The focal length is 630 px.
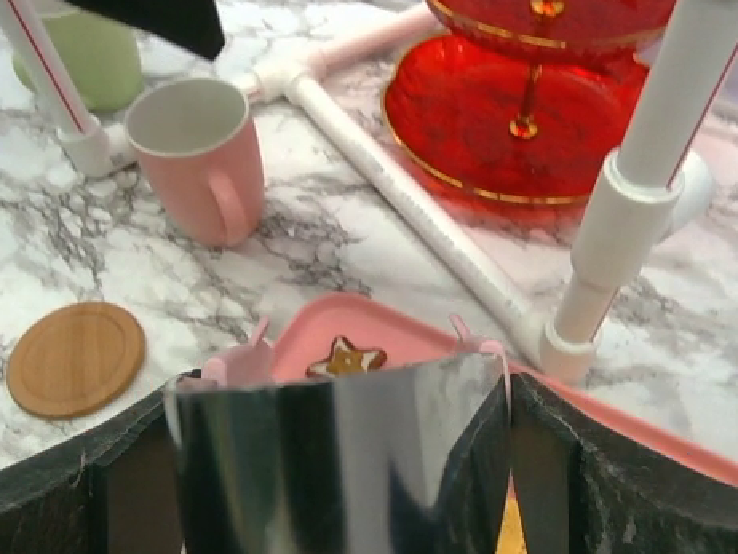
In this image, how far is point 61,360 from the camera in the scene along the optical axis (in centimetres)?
42.1

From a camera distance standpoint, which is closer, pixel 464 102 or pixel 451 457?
pixel 451 457

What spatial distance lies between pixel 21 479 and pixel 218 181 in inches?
12.77

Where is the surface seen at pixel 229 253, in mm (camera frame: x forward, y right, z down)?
(478, -105, -18)

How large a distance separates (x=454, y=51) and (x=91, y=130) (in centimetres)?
31.7

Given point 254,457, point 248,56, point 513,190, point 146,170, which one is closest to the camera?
point 254,457

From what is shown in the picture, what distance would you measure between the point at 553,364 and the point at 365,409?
0.30 metres

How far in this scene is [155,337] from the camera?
17.11 inches

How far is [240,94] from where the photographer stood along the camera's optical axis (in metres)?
0.43

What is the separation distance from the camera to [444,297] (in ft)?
1.45

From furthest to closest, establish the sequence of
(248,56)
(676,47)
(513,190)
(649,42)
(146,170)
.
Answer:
(248,56) > (513,190) > (146,170) > (649,42) > (676,47)

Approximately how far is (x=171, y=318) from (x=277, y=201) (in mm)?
128

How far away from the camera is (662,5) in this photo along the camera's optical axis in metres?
0.41

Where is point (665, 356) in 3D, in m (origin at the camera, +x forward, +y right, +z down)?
(0.401, 0.194, 0.052)

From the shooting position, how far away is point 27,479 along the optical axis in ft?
0.28

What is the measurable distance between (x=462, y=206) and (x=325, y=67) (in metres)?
0.20

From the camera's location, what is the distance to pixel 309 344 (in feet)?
1.37

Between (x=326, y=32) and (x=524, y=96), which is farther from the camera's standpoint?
(x=326, y=32)

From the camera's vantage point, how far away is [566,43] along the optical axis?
375mm

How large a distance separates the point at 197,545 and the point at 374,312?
1.072ft

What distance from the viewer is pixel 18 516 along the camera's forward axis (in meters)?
0.07

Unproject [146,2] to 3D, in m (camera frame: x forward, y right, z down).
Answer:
(0.252, -0.088, -0.108)

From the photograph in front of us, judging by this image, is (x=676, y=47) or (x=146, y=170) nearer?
(x=676, y=47)
